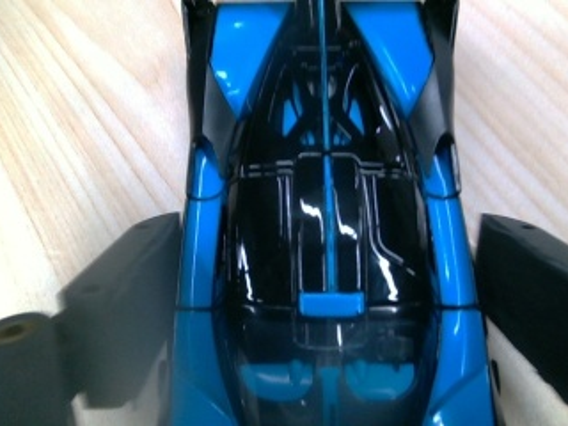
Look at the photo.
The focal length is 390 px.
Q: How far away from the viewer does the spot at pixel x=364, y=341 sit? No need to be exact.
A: 0.07 m
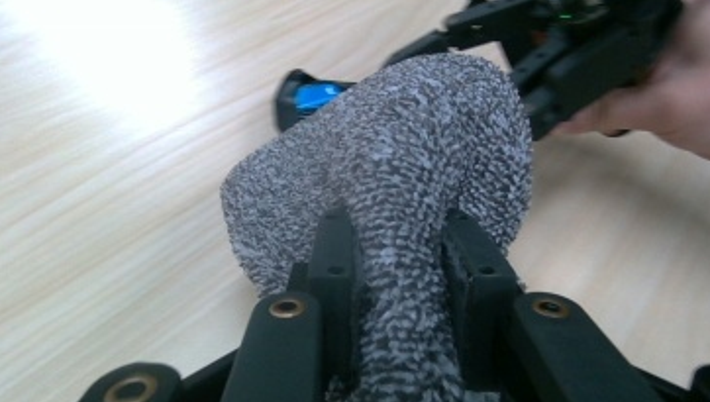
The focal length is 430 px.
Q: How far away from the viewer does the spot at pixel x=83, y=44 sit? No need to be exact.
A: 0.29 m
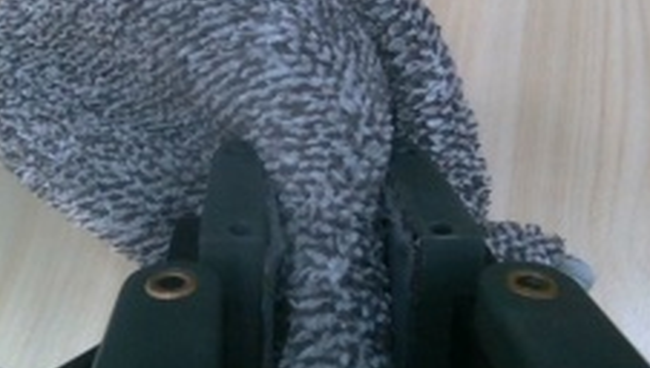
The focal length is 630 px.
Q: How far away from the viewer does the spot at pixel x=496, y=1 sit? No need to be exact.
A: 0.19 m
